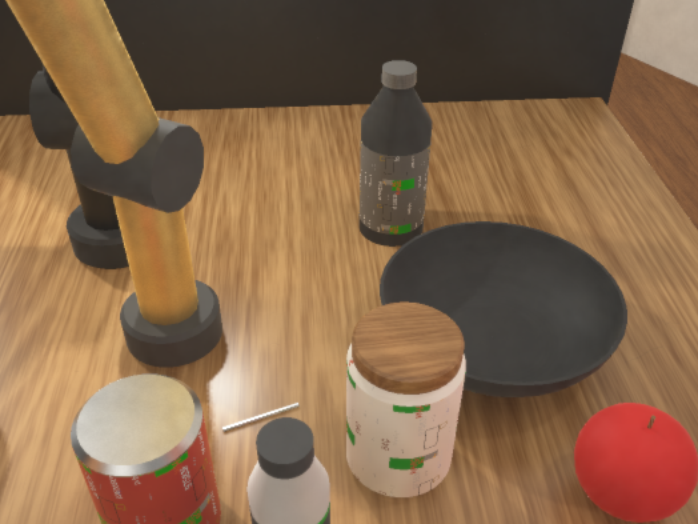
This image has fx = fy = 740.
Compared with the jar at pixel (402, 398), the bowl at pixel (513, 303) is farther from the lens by 21.4 cm.
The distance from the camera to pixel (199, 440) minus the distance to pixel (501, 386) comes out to -9.7 cm.
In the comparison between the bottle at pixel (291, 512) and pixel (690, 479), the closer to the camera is the bottle at pixel (291, 512).
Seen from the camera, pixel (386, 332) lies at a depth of 46.3 cm.
